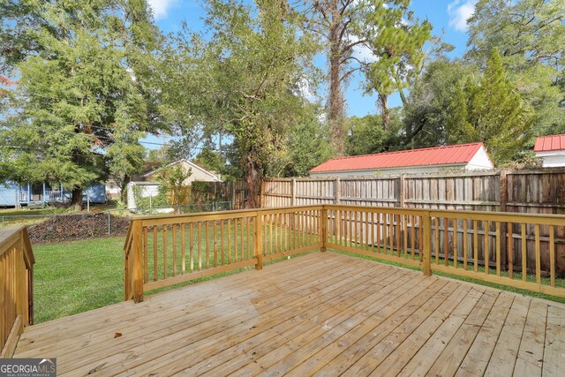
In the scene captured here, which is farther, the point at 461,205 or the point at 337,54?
the point at 337,54

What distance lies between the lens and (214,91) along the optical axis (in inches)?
289

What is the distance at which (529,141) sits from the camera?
41.1 feet

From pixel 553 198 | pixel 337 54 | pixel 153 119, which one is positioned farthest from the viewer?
pixel 153 119

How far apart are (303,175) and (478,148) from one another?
7.12 meters

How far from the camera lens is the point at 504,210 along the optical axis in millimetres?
4336

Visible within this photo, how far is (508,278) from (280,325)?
269 centimetres

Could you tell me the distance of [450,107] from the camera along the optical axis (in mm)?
13070

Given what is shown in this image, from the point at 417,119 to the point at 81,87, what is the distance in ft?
59.6

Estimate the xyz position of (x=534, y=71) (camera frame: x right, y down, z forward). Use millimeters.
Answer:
(13687, -6328, 14219)

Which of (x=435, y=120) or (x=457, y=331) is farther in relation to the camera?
(x=435, y=120)

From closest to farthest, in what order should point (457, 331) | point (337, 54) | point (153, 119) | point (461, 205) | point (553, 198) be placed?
1. point (457, 331)
2. point (553, 198)
3. point (461, 205)
4. point (337, 54)
5. point (153, 119)

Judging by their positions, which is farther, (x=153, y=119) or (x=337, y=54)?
(x=153, y=119)

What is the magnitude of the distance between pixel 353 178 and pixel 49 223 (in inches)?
326

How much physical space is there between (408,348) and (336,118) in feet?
45.0

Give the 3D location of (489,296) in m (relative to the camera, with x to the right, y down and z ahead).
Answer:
(2.24, 1.17, 2.84)

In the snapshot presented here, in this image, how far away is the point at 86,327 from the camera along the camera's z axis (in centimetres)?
222

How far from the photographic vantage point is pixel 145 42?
15.5 metres

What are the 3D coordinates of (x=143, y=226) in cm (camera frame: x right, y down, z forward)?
(-146, 40, 275)

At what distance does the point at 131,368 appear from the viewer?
66.4 inches

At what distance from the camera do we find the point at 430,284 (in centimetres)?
316

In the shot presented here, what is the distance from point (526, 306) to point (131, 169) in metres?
16.2

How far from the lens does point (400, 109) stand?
56.2 feet
